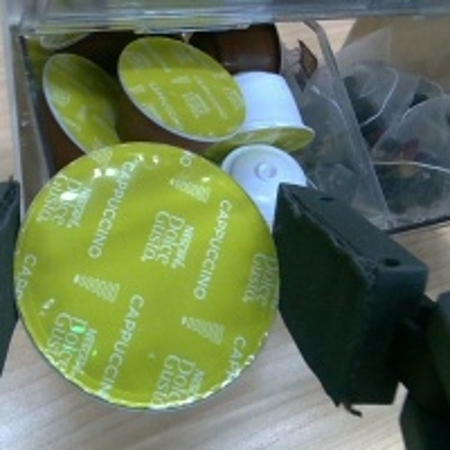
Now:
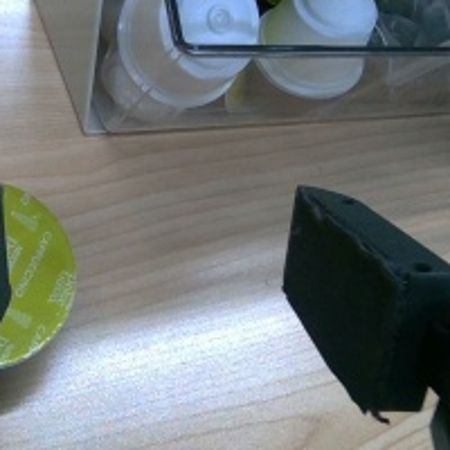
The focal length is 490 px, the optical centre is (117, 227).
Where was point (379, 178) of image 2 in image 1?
hidden
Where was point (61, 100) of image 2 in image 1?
hidden
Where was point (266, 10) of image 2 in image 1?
hidden
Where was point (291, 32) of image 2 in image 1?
hidden
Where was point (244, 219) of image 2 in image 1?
hidden
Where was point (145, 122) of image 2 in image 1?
hidden
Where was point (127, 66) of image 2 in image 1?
hidden
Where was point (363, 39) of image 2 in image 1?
hidden
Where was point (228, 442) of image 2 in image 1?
out of view
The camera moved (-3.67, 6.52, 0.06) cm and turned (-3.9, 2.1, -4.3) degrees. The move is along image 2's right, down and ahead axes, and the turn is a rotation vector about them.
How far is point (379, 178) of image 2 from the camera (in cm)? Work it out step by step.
In image 1: hidden, so can't triangulate
Depth by eye ~ 25.3 cm
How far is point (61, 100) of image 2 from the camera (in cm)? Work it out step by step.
In image 1: hidden, so can't triangulate
Depth by eye ~ 23.7 cm
